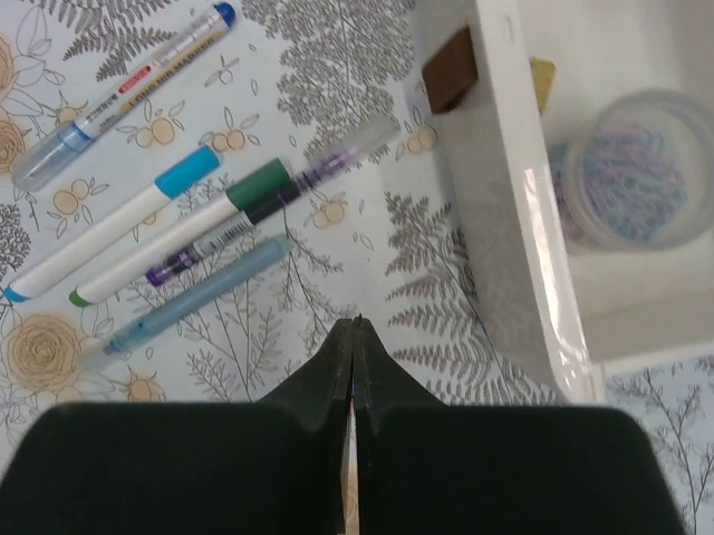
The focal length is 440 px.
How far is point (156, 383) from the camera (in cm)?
22.3
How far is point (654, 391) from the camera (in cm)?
22.5
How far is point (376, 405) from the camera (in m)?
0.08
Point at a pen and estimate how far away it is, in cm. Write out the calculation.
Location: (253, 262)
Edge pixels: (82, 367), (289, 240)
Size in the image = sqrt((289 - 82)^2 + (367 - 240)^2) = 243 px
Real size: about 12.3 cm
Depth = focal length * real size / size in the image = 440 * 12.3 / 243 = 22.3 cm
